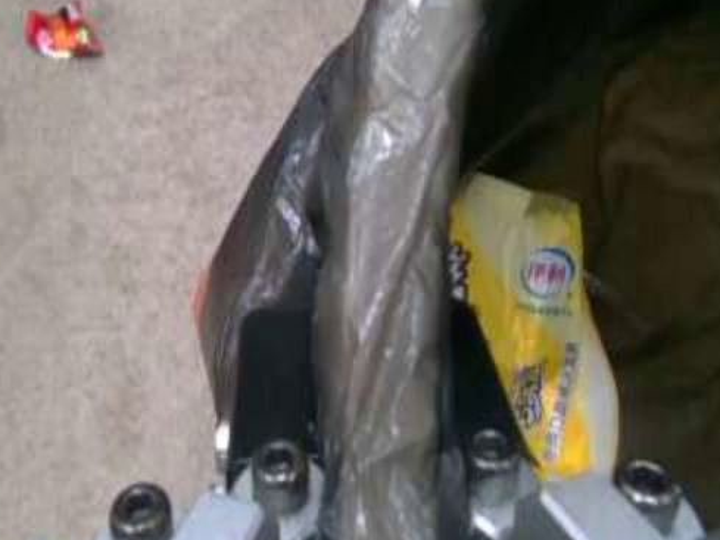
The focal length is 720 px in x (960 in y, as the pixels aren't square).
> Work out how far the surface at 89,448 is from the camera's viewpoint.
478 millimetres.
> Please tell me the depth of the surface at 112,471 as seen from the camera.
474 millimetres.
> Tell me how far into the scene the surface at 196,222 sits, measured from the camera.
591 millimetres.
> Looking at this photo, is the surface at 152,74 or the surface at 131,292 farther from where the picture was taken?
The surface at 152,74.
